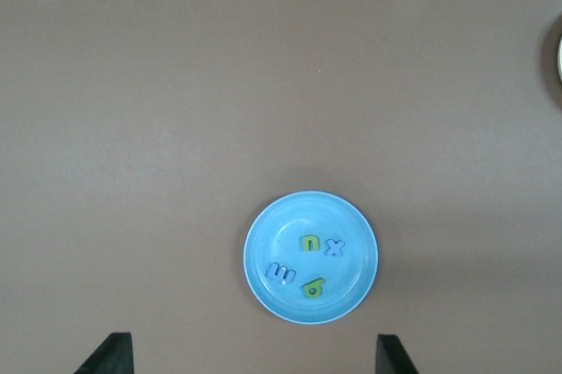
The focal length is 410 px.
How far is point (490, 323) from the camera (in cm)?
64.7
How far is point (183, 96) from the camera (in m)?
0.627
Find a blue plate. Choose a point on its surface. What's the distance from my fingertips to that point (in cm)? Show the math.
Where the fingertips would meet: pixel (254, 357), depth ≈ 16.4 cm
Blue plate: pixel (311, 250), depth ≈ 63.2 cm
Forward = object depth - fingertip depth = 63.2 - 16.4 = 46.8 cm
Right of the fingertips ≈ 5.8 cm
Down from the fingertips ≈ 1.1 cm
Distance = √(forward² + right² + down²) = √(46.8² + 5.8² + 1.1²) = 47.2 cm
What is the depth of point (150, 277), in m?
0.635
